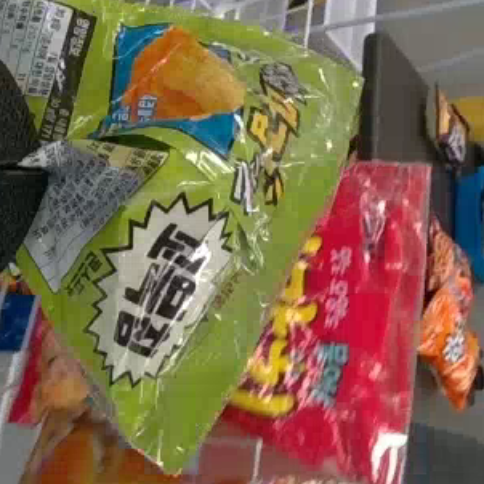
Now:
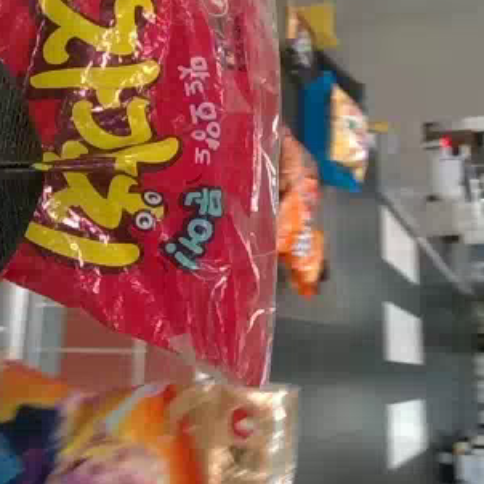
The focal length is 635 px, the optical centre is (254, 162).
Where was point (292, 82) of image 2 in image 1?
[445, 176]
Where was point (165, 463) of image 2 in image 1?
out of view
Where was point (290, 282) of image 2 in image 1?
[441, 390]
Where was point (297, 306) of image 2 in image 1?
[447, 417]
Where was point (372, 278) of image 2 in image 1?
out of view
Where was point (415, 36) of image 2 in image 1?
out of view
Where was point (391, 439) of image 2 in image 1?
out of view
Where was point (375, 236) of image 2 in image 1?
out of view
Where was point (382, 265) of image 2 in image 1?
out of view
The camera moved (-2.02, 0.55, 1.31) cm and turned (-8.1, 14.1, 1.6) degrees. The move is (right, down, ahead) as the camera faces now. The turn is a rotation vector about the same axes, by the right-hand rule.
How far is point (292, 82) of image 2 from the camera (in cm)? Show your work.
In image 1: (445, 176)
Lens distortion: small
With the camera's turn undone = (445, 176) rotated by (8.1, -14.1, -1.6) degrees = (283, 84)
Shift in x = 283 - 292 = -9 px, too small to triangulate
Depth by eye ≈ 155.3 cm
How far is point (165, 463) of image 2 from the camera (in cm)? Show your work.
In image 1: out of view, so can't triangulate
Depth by eye ≈ 28.3 cm
